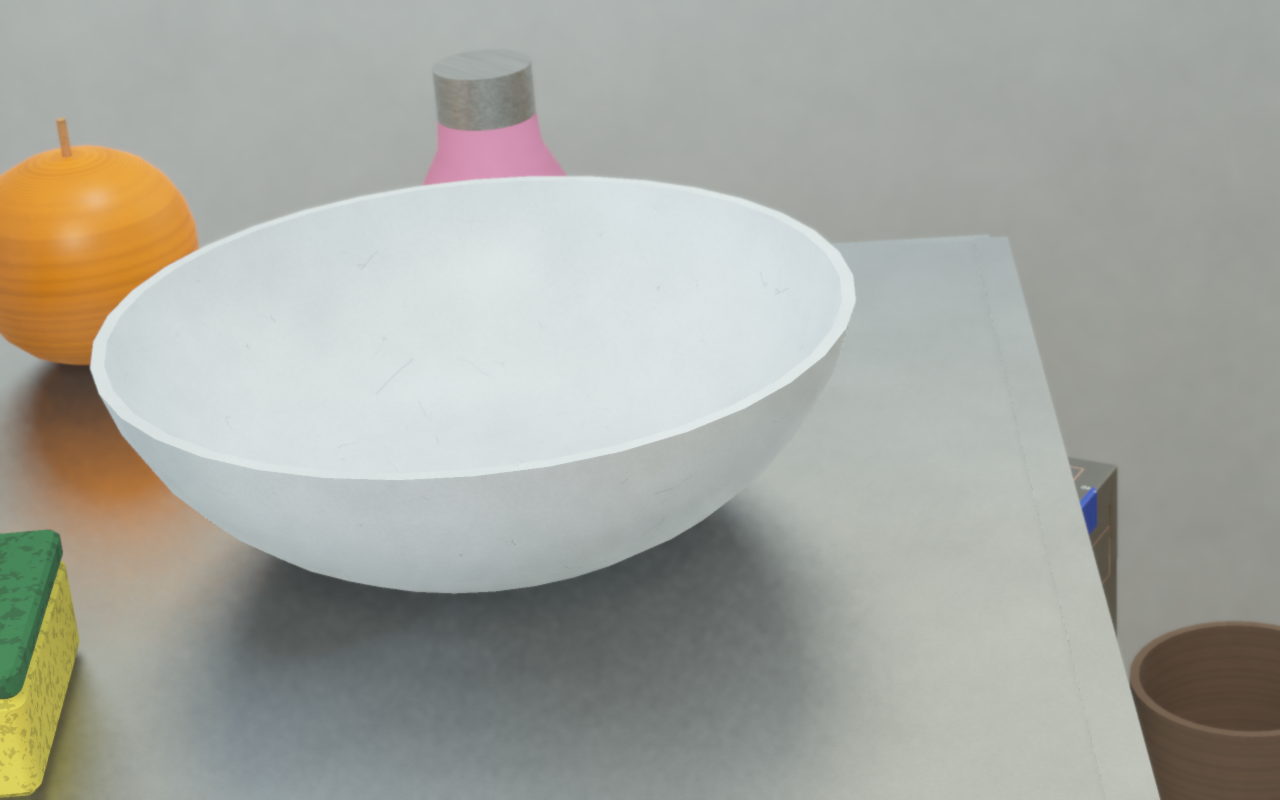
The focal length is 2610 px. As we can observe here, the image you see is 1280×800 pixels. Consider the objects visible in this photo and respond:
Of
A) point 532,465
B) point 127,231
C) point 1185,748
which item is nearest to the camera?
point 532,465

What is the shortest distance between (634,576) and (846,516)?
53 millimetres

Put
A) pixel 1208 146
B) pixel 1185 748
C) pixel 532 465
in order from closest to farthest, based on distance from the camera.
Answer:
pixel 532 465 → pixel 1185 748 → pixel 1208 146

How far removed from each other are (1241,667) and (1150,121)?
366 mm

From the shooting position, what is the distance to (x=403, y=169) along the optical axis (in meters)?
1.257

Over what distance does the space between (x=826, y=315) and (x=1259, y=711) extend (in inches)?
14.21

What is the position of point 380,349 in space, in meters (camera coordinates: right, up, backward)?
(-0.065, 0.013, -0.655)

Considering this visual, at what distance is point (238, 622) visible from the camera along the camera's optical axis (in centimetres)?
57.1

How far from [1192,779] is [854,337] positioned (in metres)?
0.232

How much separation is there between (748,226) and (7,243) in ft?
0.638

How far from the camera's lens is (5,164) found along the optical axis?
4.248 feet

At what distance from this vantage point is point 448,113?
78.2cm

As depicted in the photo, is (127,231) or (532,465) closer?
(532,465)

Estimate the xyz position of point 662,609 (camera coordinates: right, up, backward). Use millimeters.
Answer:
(5, -45, -562)

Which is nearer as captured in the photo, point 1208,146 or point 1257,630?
point 1257,630

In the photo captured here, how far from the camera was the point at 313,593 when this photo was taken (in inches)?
22.85

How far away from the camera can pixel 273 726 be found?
0.530m

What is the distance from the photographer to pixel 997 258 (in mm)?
728

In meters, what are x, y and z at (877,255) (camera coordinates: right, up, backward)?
(0.067, 0.041, -0.738)

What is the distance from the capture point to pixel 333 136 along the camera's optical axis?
49.45 inches

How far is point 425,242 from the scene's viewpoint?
665 mm

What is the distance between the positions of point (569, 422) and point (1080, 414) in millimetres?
647
